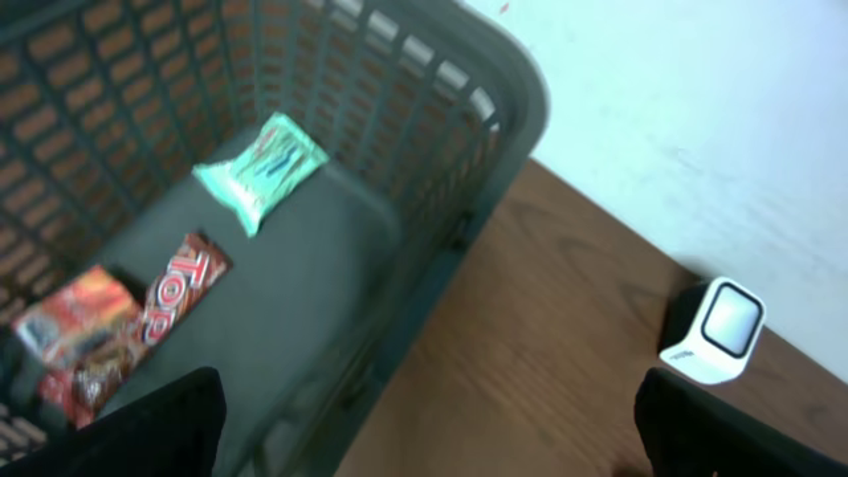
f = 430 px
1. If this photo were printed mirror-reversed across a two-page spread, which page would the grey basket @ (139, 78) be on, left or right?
right
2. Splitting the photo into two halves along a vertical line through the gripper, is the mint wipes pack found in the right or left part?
left
